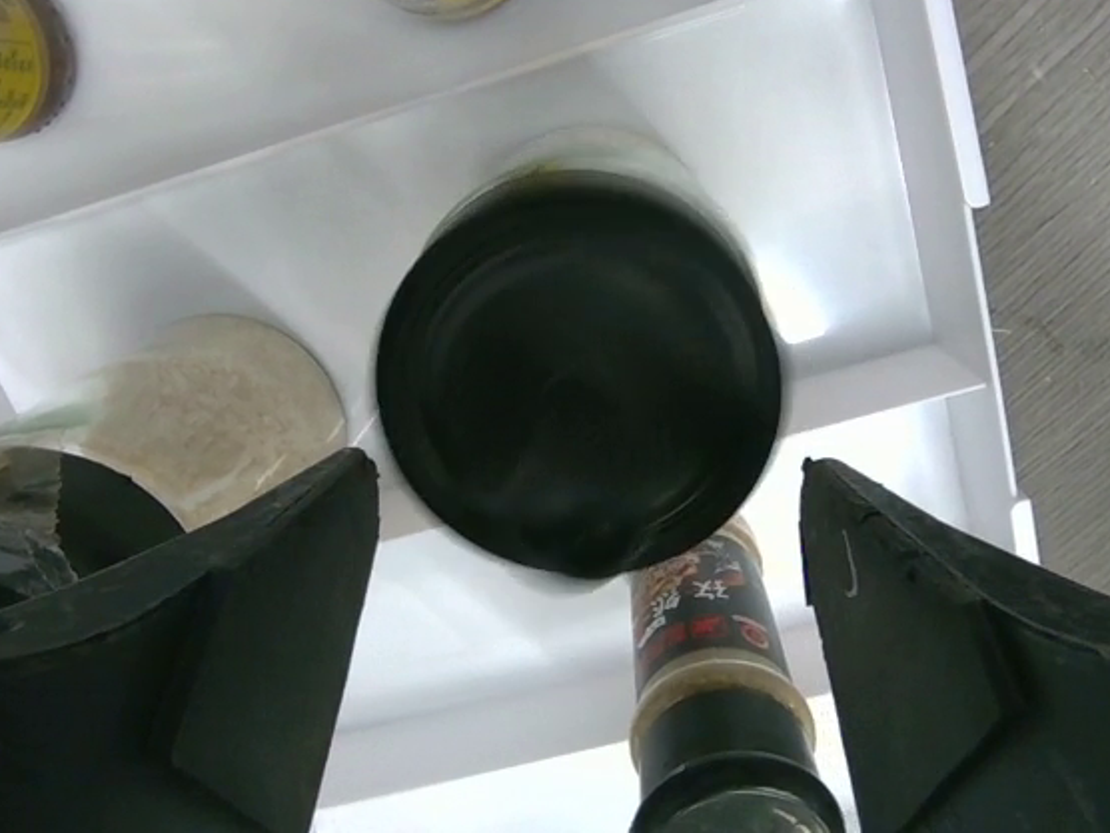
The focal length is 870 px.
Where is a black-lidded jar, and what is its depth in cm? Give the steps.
Pixel: (579, 362)
Edge pixels: (464, 204), (695, 542)
Apparent size = sqrt((695 - 464)**2 + (542 - 204)**2) = 409 px
Real size ~ 6.1 cm
Depth = focal length * real size / apparent size = 870 * 6.1 / 409 = 13.0 cm
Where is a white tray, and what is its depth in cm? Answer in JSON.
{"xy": [286, 122], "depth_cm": 22.2}
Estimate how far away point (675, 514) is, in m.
0.128
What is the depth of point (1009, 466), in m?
0.211
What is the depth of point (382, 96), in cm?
22.0
